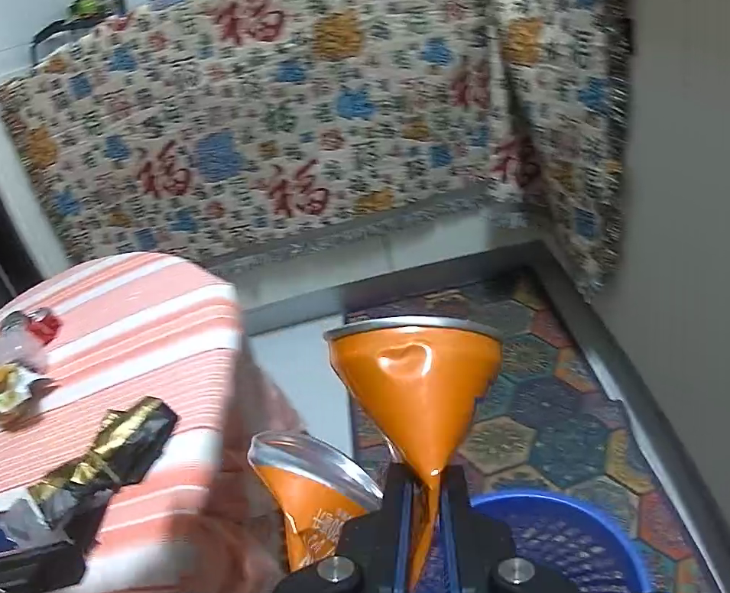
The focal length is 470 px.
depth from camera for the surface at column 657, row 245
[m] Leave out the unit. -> 0.563
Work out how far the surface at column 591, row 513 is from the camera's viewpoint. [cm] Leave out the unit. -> 37.8
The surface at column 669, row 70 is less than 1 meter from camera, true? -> Yes.
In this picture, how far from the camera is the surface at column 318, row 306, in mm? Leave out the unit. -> 1118
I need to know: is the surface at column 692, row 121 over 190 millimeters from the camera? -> Yes.
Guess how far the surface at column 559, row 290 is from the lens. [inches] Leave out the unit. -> 39.5
